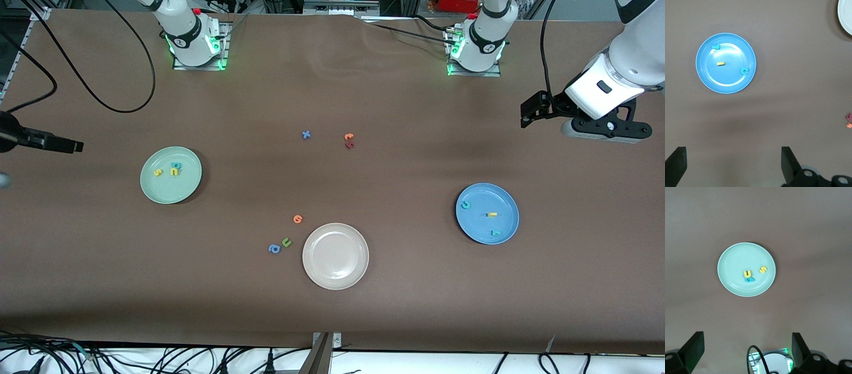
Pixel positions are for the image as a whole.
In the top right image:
The blue plate @ 729,81 has a width of 19.9cm.
